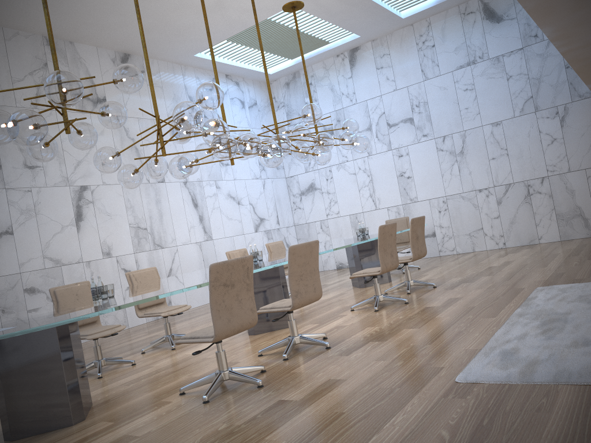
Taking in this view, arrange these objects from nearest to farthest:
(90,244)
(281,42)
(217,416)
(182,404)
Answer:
(217,416) → (182,404) → (90,244) → (281,42)

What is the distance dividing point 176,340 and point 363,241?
2749 millimetres

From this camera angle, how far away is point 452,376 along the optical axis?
332cm

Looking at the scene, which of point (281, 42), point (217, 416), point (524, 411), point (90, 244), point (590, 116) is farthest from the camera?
point (281, 42)

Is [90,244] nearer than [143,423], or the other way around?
[143,423]

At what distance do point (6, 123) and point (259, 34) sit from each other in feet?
13.3

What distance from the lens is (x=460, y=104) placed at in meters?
10.5

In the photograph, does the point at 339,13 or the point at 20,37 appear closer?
the point at 20,37

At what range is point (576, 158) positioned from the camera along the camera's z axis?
9415 millimetres

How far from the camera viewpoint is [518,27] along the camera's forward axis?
977 centimetres

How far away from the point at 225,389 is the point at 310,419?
3.76ft

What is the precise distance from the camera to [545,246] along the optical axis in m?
9.37

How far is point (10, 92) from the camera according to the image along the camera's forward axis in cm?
774

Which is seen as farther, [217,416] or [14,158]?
[14,158]

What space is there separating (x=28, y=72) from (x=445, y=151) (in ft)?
25.9

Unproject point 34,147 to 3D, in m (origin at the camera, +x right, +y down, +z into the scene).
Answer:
(-2.47, -0.70, 4.84)

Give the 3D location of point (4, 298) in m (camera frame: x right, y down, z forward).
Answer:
(-4.09, 1.08, 7.20)

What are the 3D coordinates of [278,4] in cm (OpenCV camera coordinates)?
(-29, -373, 882)

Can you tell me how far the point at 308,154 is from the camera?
298 inches

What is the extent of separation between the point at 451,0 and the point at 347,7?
2.22m

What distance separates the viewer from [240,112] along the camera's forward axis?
12119 mm

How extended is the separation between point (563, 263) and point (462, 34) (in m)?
5.49

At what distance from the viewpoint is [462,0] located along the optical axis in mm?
10138
